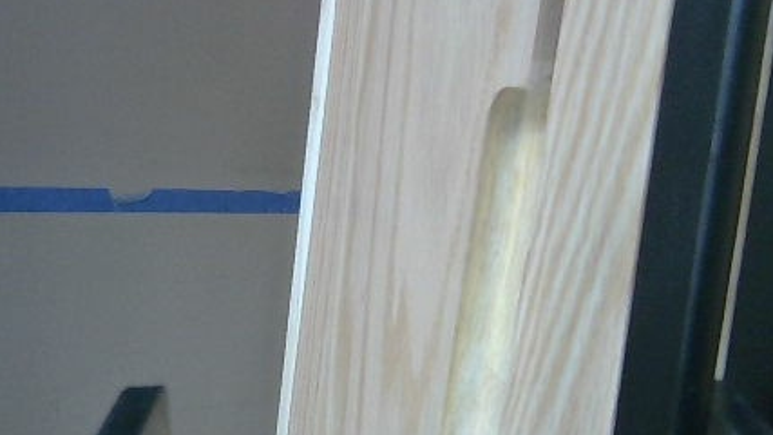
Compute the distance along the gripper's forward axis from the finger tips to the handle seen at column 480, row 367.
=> About 6.9 cm
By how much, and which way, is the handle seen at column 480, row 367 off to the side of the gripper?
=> Right by 2.0 cm
